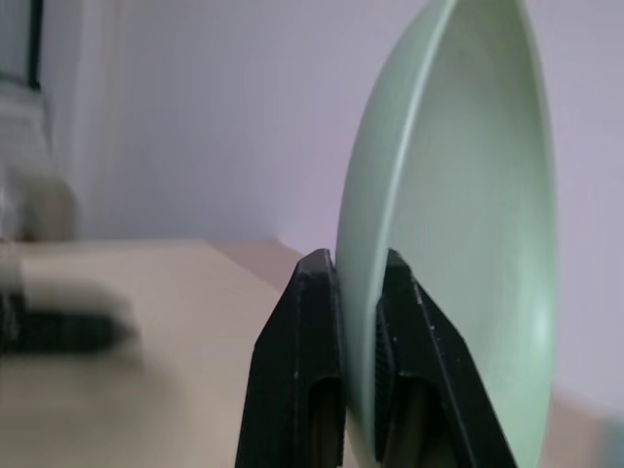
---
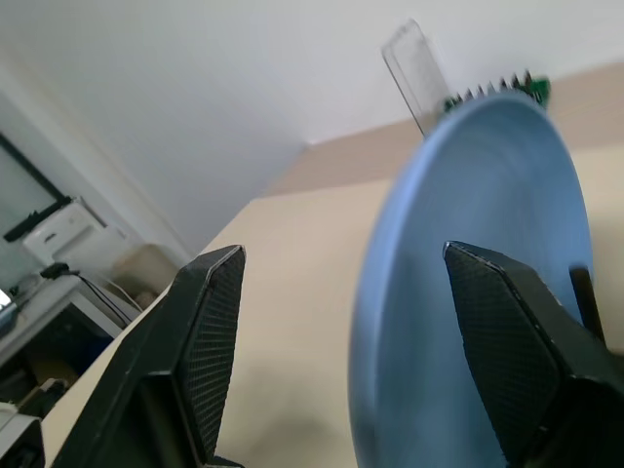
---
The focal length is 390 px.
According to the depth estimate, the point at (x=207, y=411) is 6.9 centimeters from the camera.
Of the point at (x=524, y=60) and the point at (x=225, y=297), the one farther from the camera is the point at (x=524, y=60).
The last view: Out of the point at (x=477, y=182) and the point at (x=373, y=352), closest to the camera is the point at (x=373, y=352).
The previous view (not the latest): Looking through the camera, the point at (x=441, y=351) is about 6.1 centimeters away.
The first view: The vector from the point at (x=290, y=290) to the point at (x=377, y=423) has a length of 2.7 centimeters.
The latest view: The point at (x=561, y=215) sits 19.8 centimeters from the camera.
